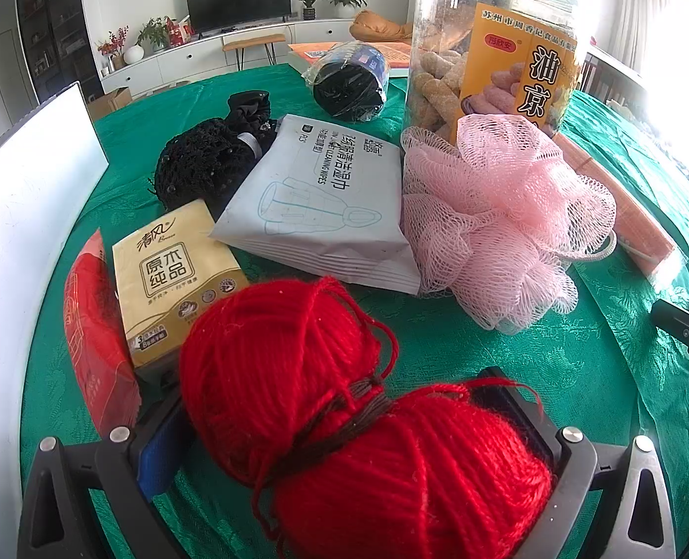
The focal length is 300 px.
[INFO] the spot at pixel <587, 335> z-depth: 0.122 metres
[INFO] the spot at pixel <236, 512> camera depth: 0.080 metres
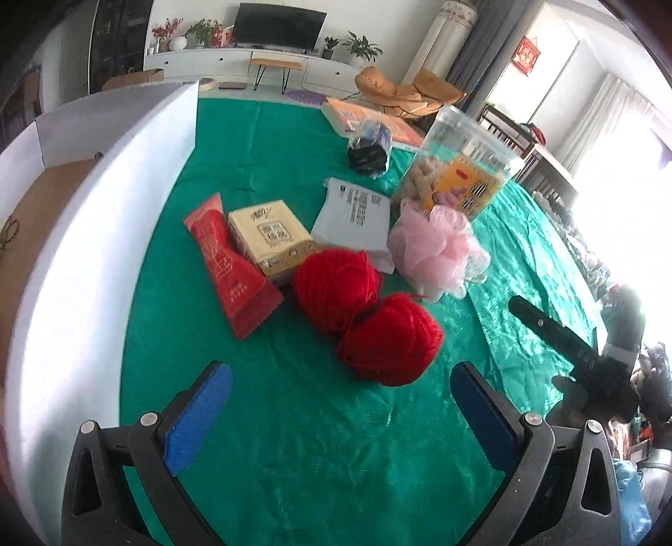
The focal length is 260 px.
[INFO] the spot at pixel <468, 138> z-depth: 0.205 metres
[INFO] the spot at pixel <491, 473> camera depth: 0.167 metres
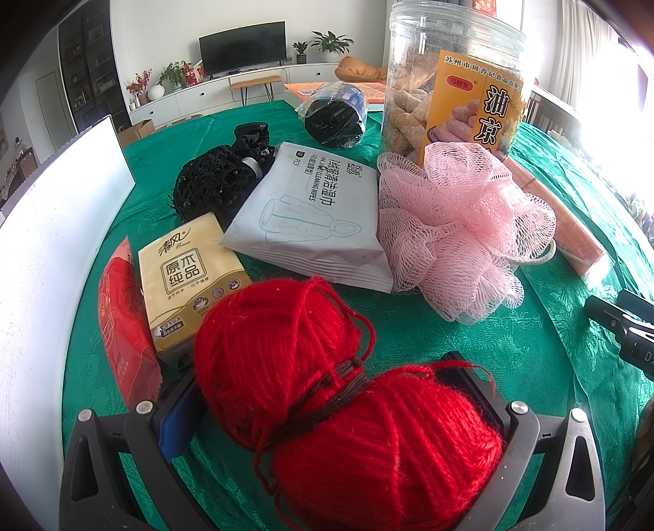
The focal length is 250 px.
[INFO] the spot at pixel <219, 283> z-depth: 0.108 metres
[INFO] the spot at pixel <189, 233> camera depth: 0.127 metres
